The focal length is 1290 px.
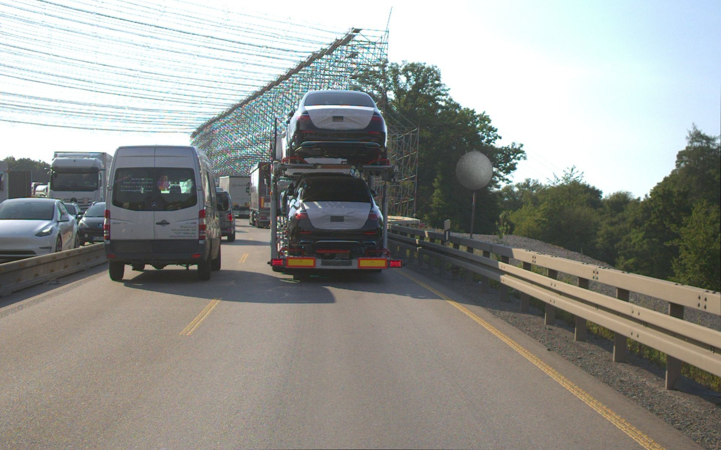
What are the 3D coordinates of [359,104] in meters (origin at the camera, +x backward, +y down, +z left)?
(-24.29, -2.17, -0.03)

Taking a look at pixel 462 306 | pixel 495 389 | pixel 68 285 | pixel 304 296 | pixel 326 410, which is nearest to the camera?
pixel 326 410

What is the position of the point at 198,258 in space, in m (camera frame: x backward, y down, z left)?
(-23.86, 0.71, 2.96)

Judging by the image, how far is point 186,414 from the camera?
9375mm

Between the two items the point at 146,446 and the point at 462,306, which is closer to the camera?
the point at 146,446

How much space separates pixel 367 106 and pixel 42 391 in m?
14.5

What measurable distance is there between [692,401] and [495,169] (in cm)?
1683

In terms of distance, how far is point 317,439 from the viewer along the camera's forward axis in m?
8.38

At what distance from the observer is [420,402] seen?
10.0 metres

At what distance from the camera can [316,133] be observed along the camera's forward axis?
2396cm

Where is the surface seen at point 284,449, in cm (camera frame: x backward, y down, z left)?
(-805, 142, 46)

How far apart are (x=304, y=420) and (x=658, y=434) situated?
2457 millimetres

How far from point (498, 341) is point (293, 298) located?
620cm

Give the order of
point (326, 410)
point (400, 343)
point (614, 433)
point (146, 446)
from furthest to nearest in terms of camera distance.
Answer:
1. point (400, 343)
2. point (326, 410)
3. point (614, 433)
4. point (146, 446)

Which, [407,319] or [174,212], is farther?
[174,212]

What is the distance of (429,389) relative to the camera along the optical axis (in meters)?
10.8

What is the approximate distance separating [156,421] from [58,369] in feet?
10.2

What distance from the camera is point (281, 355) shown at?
1292 cm

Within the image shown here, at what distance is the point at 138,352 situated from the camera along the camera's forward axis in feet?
42.9

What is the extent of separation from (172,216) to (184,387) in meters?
13.4

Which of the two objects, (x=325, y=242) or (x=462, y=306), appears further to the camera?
(x=325, y=242)

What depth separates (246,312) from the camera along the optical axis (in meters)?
17.7

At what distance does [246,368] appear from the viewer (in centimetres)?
1192
